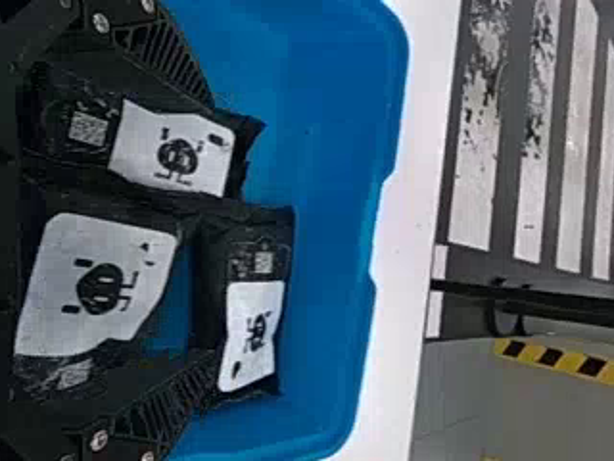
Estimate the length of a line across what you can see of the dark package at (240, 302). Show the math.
Real span ≈ 13.0 cm
Edges: (235, 400), (246, 208)
Apparent span = sqrt((246 - 235)^2 + (400 - 208)^2) = 192 px
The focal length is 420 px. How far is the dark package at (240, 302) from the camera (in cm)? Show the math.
Depth = focal length * real span / apparent span = 420 * 13.0 / 192 = 28.4 cm
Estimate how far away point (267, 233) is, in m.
0.282
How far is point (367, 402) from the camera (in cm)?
41.2
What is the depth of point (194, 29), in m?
0.276
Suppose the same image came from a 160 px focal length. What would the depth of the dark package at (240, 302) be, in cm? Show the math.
Depth = focal length * real span / apparent span = 160 * 13.0 / 192 = 10.8 cm
